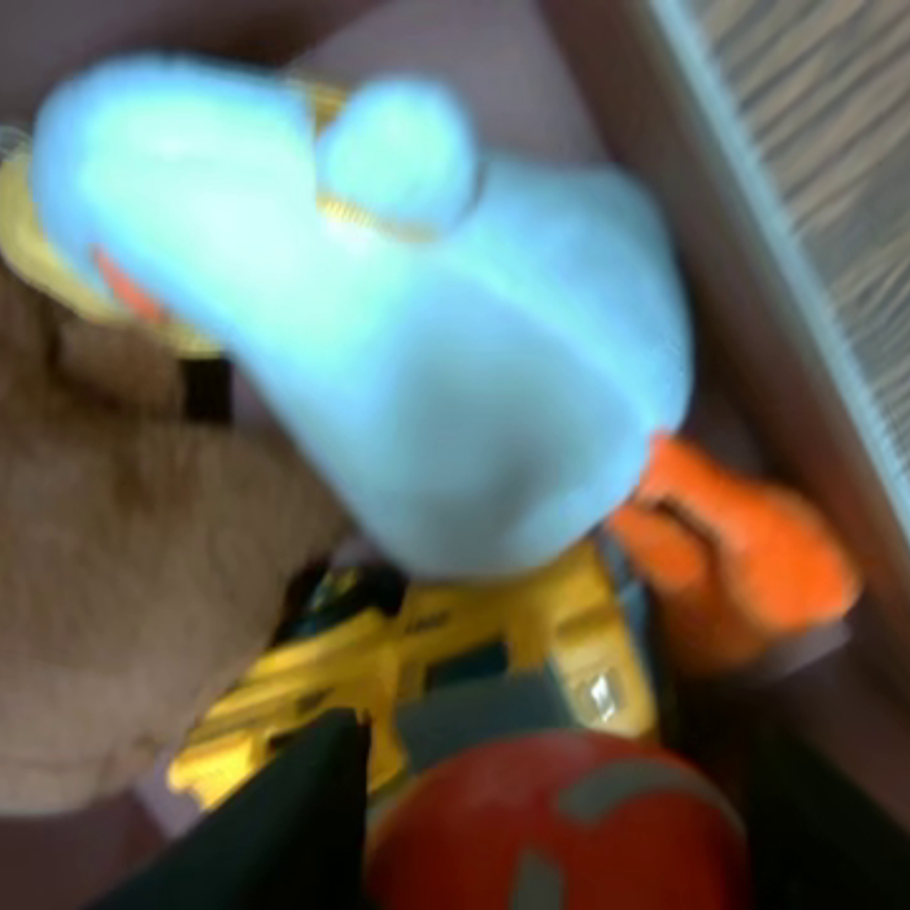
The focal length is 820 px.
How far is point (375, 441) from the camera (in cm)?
13.7
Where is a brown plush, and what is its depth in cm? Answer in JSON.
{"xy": [29, 544], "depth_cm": 12.7}
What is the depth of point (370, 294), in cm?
12.9
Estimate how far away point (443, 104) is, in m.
0.116
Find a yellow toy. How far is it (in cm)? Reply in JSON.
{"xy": [499, 658], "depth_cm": 15.4}
